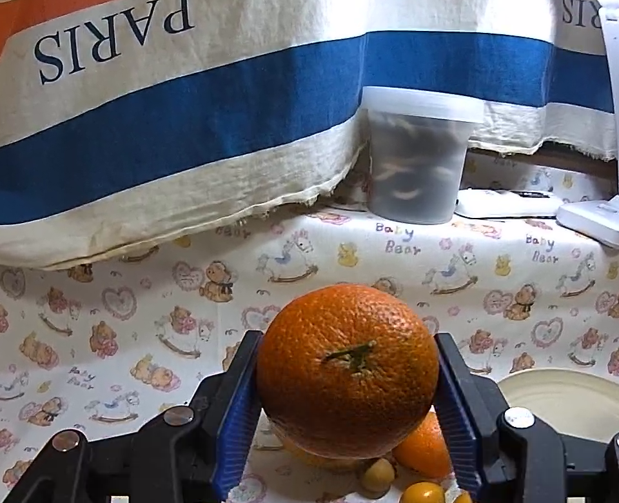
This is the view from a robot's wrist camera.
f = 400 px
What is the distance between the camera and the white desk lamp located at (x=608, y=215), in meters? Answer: The white desk lamp located at (x=608, y=215) sits about 0.312 meters away.
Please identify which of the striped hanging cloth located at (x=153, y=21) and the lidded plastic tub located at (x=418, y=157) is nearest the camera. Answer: The nearer one is the striped hanging cloth.
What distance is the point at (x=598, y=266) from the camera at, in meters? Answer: It's roughly 0.303 meters from the lens.
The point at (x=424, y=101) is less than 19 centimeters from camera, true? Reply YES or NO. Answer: NO
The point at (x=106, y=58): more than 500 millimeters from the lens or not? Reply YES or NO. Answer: NO
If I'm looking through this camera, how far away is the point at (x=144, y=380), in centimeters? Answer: That's 31.6 centimeters.
